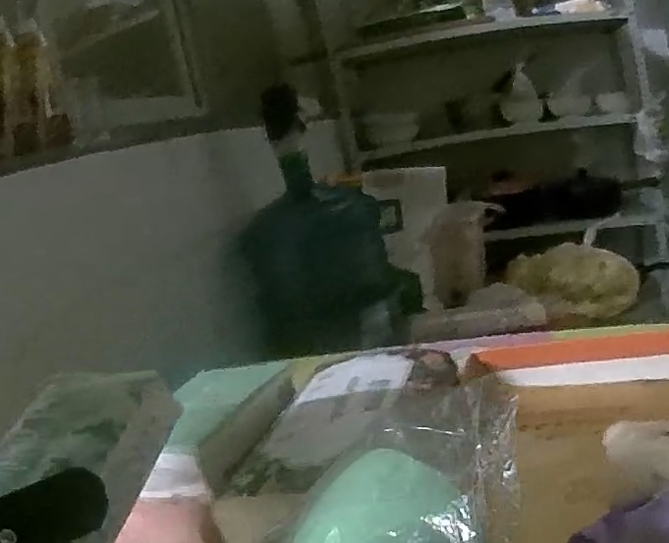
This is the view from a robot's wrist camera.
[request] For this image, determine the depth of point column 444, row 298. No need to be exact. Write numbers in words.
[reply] one hundred fifty-one centimetres
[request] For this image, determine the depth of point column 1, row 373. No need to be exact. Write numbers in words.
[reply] fifty-four centimetres
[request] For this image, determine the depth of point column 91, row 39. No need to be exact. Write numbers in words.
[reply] ninety-five centimetres
